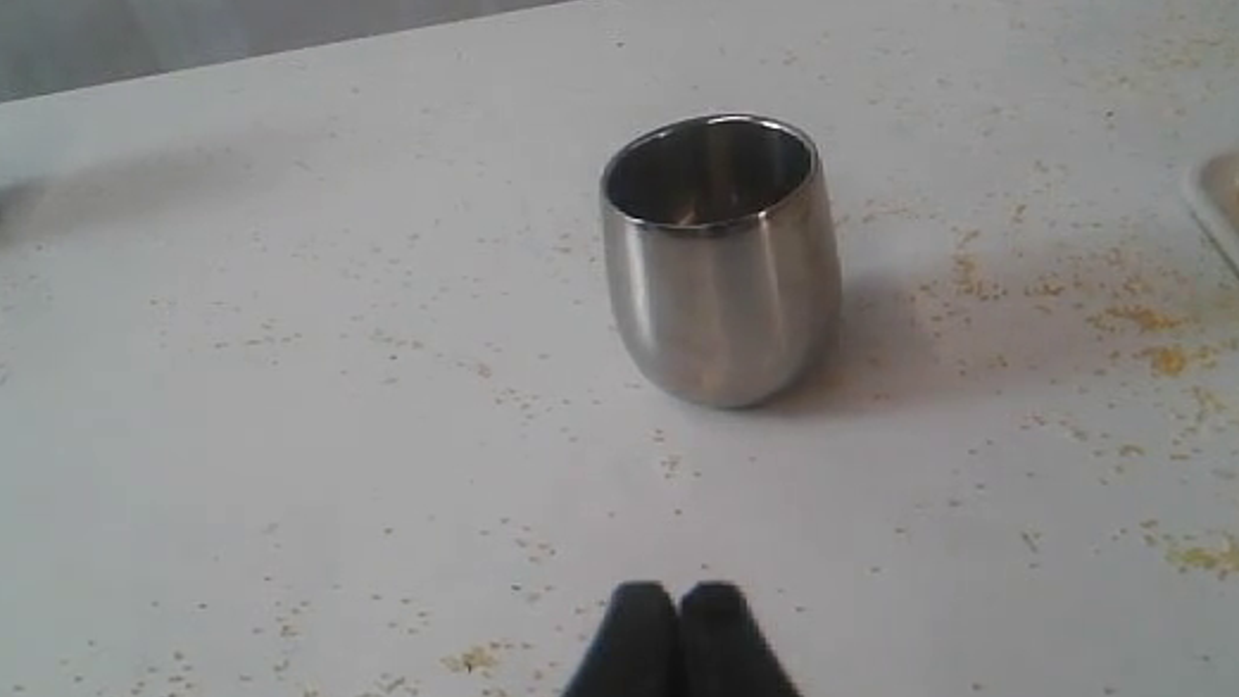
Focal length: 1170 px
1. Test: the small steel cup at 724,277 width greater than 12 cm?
No
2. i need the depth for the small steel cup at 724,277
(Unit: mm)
332 mm
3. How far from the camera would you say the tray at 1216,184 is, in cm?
42.7 cm
